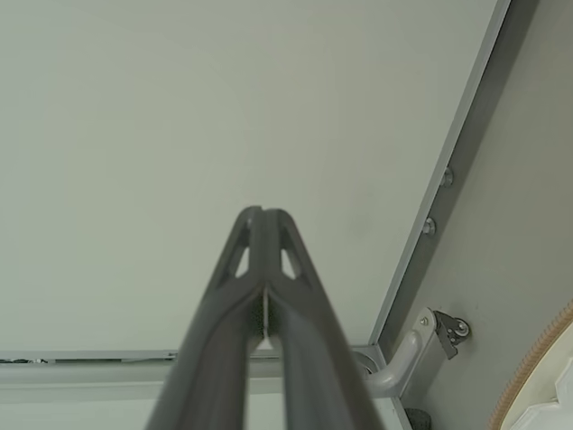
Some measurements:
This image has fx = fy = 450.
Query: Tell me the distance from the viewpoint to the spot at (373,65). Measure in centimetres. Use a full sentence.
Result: From the viewpoint of this photo, the spot at (373,65) is 62.8 centimeters away.
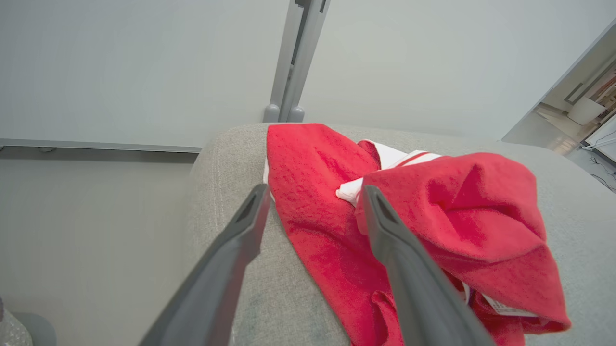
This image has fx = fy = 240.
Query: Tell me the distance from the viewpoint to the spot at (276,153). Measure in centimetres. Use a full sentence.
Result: From the viewpoint of this photo, the spot at (276,153) is 21.6 centimeters away.
